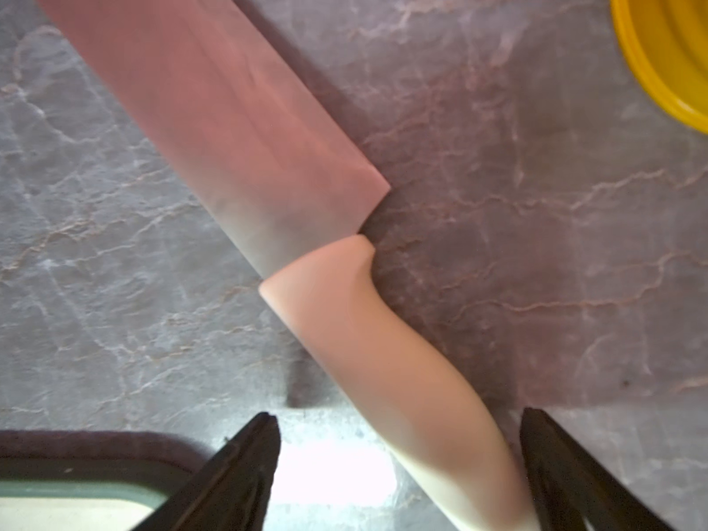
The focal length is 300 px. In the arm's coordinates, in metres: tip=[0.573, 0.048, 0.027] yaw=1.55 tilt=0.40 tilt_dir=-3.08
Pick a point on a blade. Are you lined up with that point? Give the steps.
Blade: at (275, 170)
Where the gripper would land: (396, 432)
Offset right in the image ≈ -0.040 m
Offset up in the image ≈ 0.078 m
Image right, in the arm's axes = (cos(yaw), sin(yaw)) = (cos(1.55), sin(1.55)) = (0.021, 1.000)
Image up, in the arm's axes = (-sin(yaw), cos(yaw)) = (-1.000, 0.021)
Move = offset right × image right + offset up × image up = -0.040 × (0.021, 1.000) + 0.078 × (-1.000, 0.021) = (-0.079, -0.038) m
Target = tip + move = (0.573, 0.048) + (-0.079, -0.038) = (0.494, 0.010) m
Distance to move = √((-0.079)² + (-0.038)²) = 0.088 m
Lined up (within 0.02 m)? 0.088 ≥ 0.02, so no
